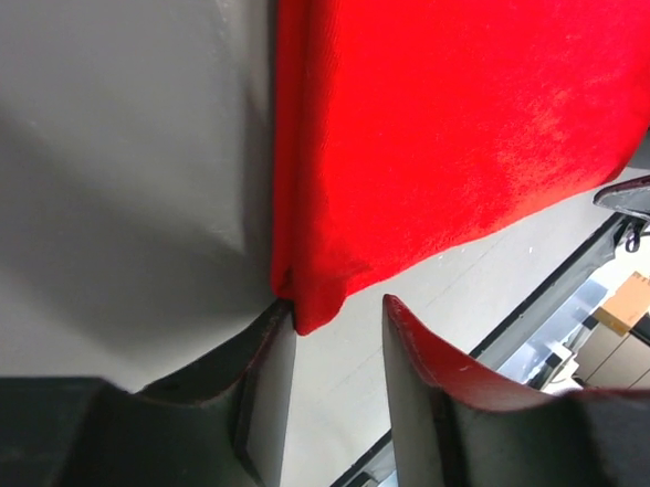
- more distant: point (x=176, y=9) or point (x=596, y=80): point (x=596, y=80)
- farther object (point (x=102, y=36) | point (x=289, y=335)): point (x=289, y=335)
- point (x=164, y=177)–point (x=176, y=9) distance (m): 0.032
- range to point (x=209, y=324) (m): 0.130
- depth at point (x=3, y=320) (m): 0.087
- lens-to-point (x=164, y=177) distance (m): 0.090
